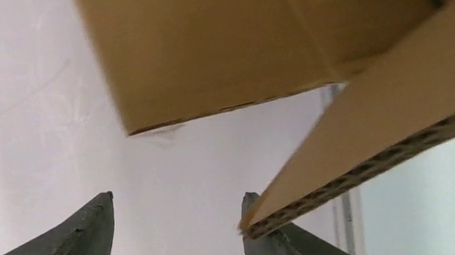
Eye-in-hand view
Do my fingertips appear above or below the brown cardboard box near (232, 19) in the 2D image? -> below
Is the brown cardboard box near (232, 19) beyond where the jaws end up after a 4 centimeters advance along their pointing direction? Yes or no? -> yes
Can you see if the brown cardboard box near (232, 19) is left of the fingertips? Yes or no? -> no
